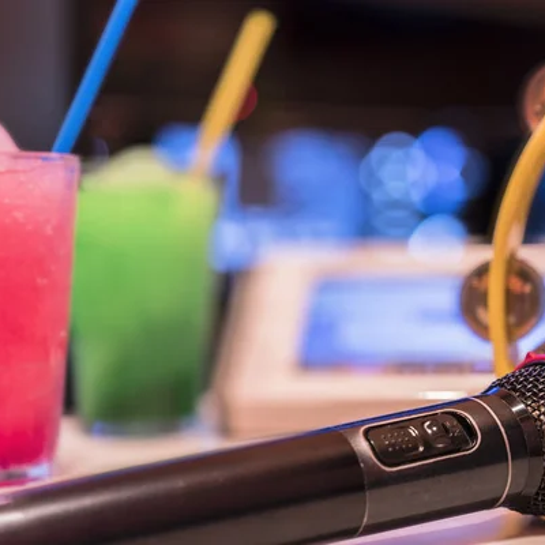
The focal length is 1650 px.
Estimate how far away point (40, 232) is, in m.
0.661
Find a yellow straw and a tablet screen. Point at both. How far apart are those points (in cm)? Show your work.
Yellow straw: pixel (232, 87), depth ≈ 77.3 cm
Tablet screen: pixel (421, 324), depth ≈ 80.1 cm
Offset across the image ≈ 14.3 cm
Depth offset = 80.1 - 77.3 = 2.8 cm
Distance = sqrt(offset across the image^2 + depth offset^2) = sqrt(14.3^2 + 2.8^2) = 14.6 cm
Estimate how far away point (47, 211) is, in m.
0.665
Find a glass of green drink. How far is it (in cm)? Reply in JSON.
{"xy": [141, 296], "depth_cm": 75.8}
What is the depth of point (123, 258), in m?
0.757
